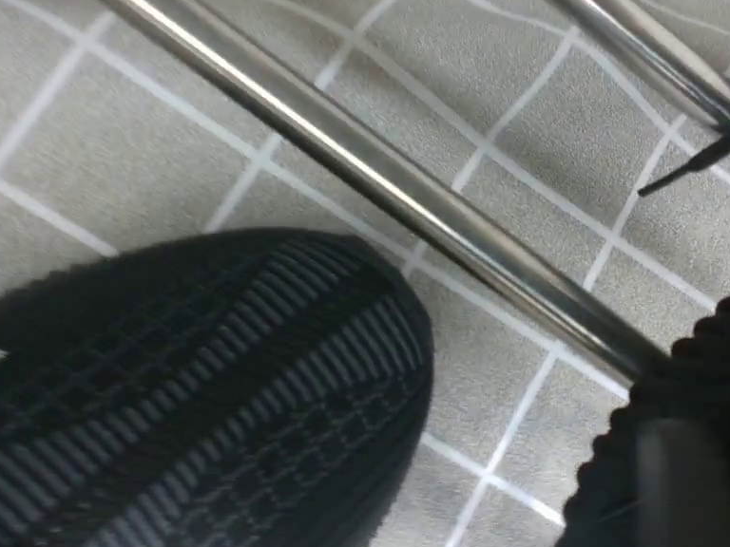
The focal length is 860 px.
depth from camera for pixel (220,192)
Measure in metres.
approximately 0.227 m
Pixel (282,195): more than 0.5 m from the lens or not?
no
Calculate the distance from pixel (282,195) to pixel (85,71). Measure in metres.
approximately 0.057 m
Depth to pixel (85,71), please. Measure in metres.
approximately 0.226 m
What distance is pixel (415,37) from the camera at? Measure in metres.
approximately 0.247 m
